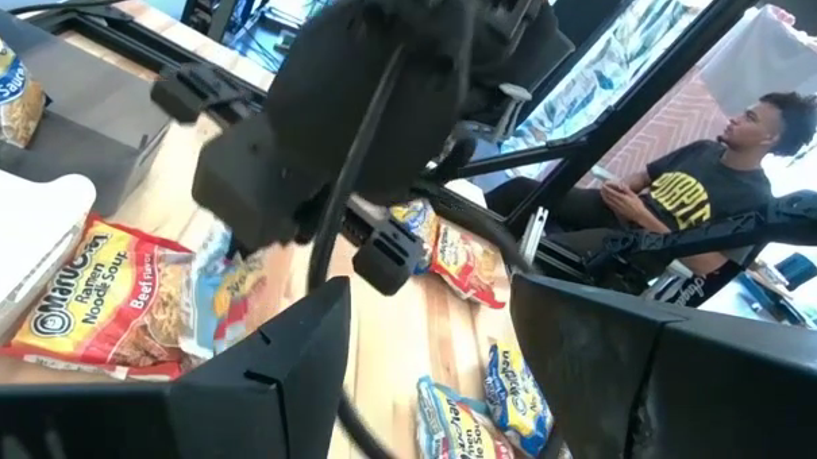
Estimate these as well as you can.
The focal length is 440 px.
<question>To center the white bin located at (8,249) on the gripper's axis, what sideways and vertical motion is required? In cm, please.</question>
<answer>Left 24.2 cm, down 5.0 cm.</answer>
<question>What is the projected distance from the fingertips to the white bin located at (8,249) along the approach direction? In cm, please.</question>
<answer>Around 14.2 cm.</answer>
